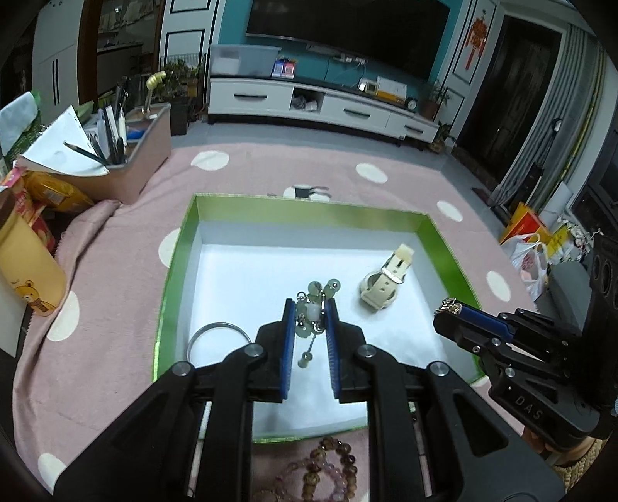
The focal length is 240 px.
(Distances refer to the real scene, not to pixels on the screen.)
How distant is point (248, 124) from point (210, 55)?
64.0cm

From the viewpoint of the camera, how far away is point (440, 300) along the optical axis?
0.803 feet

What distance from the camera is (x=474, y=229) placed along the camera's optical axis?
434mm

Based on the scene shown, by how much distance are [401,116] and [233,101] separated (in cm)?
137.5

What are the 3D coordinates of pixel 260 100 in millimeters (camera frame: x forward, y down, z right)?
(1445, -1028, -350)

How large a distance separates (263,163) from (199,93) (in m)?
1.59

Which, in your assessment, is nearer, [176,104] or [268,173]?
[268,173]

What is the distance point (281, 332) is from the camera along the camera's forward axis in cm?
9.2

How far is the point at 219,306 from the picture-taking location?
0.21 meters

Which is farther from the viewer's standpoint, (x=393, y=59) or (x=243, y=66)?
(x=393, y=59)

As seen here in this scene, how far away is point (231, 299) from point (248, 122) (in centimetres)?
173.4

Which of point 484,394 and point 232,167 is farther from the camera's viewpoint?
point 232,167

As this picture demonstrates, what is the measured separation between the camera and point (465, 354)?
0.633 feet

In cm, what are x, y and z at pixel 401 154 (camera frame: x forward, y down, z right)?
(186.6, -79.7, 80.6)

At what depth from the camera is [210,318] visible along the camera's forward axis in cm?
20.2

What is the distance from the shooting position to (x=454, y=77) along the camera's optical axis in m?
1.66

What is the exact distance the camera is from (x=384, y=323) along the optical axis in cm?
24.0

